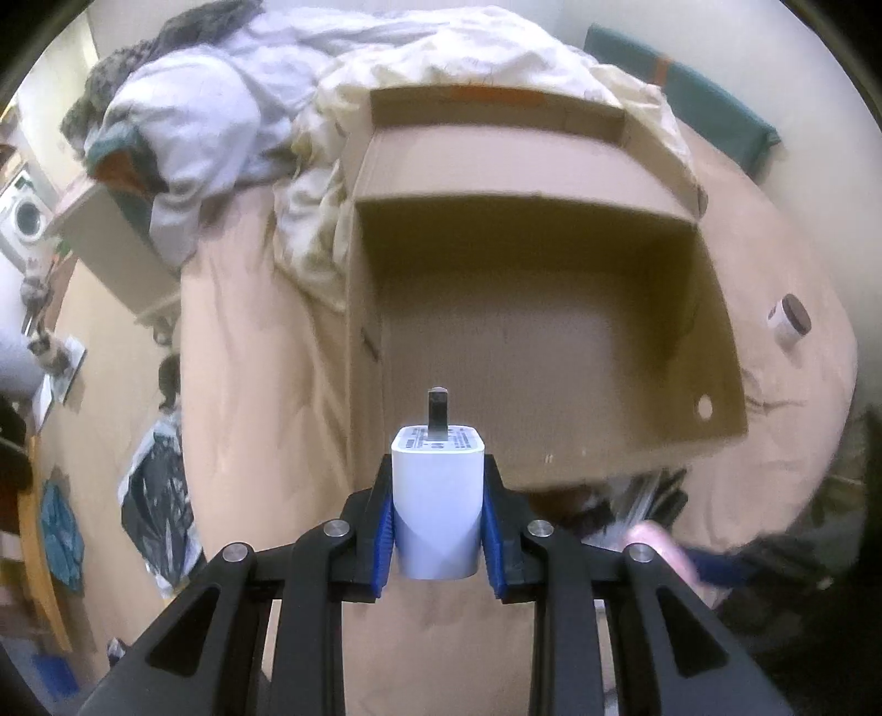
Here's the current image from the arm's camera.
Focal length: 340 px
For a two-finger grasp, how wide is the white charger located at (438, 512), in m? 0.025 m
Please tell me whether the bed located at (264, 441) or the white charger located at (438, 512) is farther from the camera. the bed
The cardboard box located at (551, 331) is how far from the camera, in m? 0.291 m
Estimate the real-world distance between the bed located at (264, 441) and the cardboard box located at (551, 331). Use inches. 10.6 in
